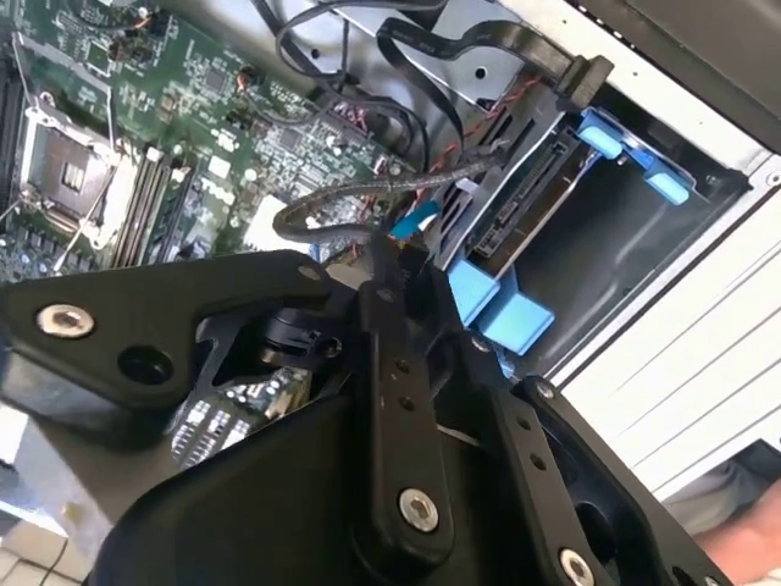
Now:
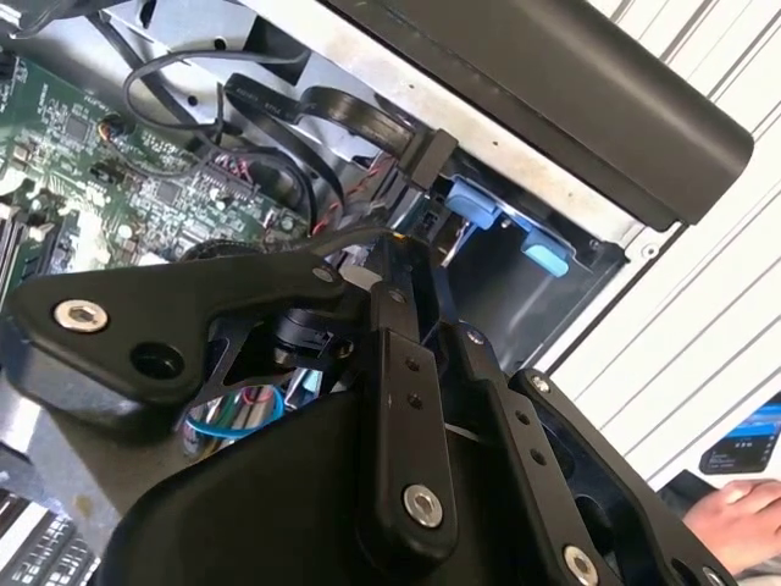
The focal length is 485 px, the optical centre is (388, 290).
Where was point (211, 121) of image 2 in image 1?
[333, 71]
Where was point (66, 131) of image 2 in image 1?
[206, 82]
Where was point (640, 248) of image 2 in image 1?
[765, 175]
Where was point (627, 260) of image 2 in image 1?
[750, 187]
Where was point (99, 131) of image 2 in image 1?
[237, 81]
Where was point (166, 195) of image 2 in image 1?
[288, 142]
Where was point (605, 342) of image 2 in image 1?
[696, 298]
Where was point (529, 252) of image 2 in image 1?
[651, 180]
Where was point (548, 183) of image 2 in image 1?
[681, 112]
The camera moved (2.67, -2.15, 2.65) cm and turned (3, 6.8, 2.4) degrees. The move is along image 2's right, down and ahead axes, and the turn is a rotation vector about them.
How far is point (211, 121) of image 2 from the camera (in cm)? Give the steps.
Match in image 1: (333, 71)
Lens distortion: small
With the camera's turn undone = (333, 71) rotated by (-3, -6.8, -2.4) degrees = (267, 100)
Parallax in x = 267 - 211 = 56 px
Pixels from centre = 267 - 388 = -121 px
Depth = (focal length × move right - pixels from centre × move ahead) / parallax = (485 × 2.67 - (-121) × 2.65) / 56 = (1294.95 - (-320.65)) / 56 = 1615.6 / 56 = 28.8 cm
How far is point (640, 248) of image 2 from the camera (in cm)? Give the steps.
Match in image 1: (765, 175)
Lens distortion: small
With the camera's turn undone = (765, 175) rotated by (-3, -6.8, -2.4) degrees = (673, 196)
Parallax in y = 196 - 248 = -52 px
Pixels from centre = 196 - 290 = -94 px
Depth = (focal length × move down - pixels from centre × move ahead) / parallax = (485 × (-2.15) - (-94) × 2.65) / (-52) = (-1042.75 - (-249.1)) / (-52) = -793.65 / (-52) = 15.3 cm
